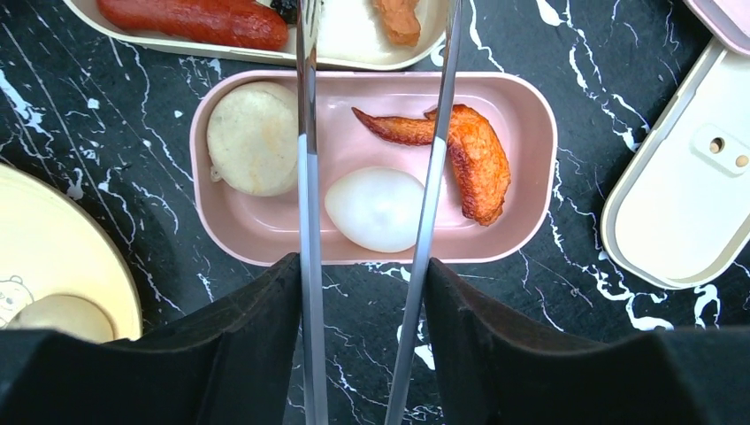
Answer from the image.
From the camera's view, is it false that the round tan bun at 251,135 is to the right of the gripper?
Yes.
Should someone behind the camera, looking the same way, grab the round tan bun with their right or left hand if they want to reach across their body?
Right.
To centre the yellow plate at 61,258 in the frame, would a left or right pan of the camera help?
Left.
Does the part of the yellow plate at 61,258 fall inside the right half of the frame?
No.
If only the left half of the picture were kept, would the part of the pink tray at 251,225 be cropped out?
No.
